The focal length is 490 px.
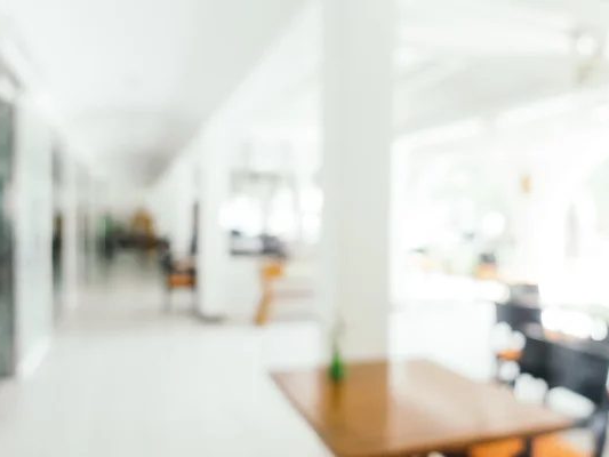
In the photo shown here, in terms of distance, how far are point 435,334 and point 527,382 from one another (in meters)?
1.95

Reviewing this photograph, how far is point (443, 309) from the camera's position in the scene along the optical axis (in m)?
7.52

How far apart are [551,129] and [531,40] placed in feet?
11.0

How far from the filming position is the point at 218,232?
6.51 m

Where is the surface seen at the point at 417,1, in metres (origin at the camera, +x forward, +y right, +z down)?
(3.07, 0.71, -1.42)

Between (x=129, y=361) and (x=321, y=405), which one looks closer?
(x=321, y=405)

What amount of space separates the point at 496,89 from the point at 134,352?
5104 millimetres

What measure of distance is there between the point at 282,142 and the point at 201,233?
372 cm

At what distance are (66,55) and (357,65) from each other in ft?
9.82

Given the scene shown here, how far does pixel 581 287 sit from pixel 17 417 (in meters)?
6.23

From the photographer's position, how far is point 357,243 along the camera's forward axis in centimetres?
229

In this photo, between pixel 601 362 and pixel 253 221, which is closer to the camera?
pixel 601 362

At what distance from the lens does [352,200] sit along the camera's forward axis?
2284mm

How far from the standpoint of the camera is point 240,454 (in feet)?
9.12

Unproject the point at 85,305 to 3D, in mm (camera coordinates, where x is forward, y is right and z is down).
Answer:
(7398, -3315, 1165)

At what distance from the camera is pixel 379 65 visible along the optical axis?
7.57ft

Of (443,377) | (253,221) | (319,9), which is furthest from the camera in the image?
(253,221)

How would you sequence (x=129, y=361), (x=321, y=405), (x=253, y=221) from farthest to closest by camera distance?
(x=253, y=221), (x=129, y=361), (x=321, y=405)

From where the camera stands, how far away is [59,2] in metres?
3.08

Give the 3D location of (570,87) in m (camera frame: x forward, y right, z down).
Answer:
(5.16, 2.80, -1.48)

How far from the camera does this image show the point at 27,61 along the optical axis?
4027 millimetres

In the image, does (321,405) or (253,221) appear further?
(253,221)

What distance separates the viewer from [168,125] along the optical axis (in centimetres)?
712
